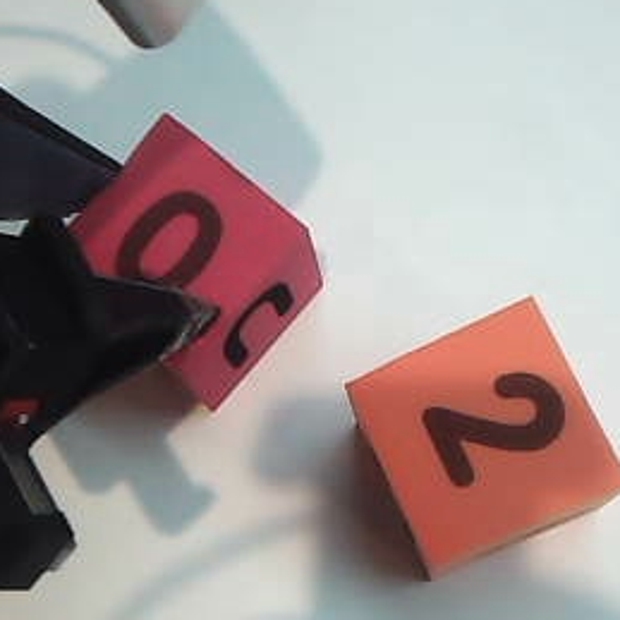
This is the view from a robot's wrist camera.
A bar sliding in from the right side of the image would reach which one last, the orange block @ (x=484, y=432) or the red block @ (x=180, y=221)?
the red block
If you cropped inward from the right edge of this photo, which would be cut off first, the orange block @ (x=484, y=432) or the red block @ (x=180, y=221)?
the orange block
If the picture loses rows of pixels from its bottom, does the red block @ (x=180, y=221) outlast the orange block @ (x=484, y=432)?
yes
